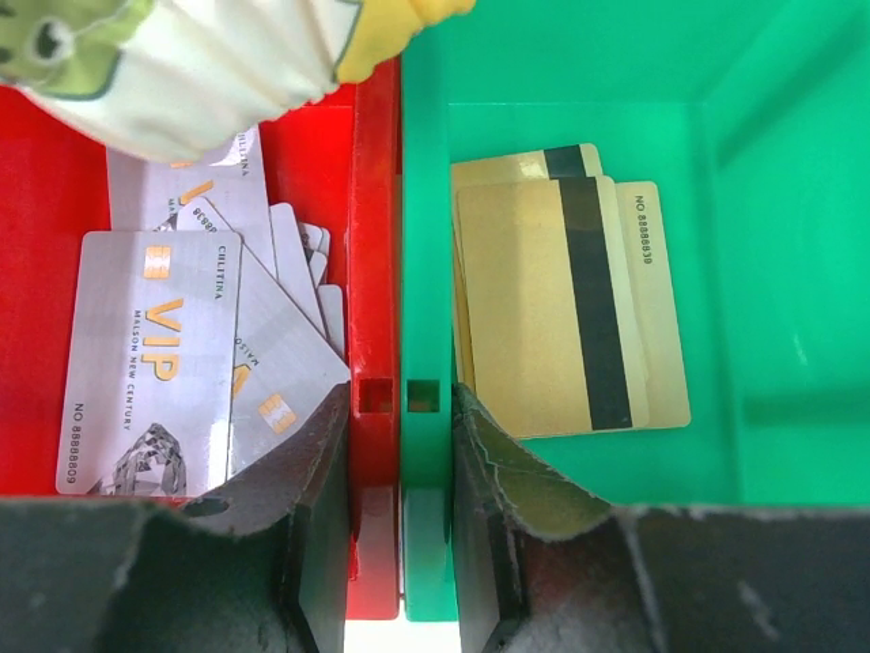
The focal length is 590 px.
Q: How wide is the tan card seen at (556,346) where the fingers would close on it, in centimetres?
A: 5.6 cm
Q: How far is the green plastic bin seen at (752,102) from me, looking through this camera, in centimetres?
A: 18.3 cm
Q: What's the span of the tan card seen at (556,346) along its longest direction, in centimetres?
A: 8.7 cm
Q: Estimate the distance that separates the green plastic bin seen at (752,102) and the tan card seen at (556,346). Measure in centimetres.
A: 9.7 cm
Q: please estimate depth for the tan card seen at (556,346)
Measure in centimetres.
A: 19.4 cm
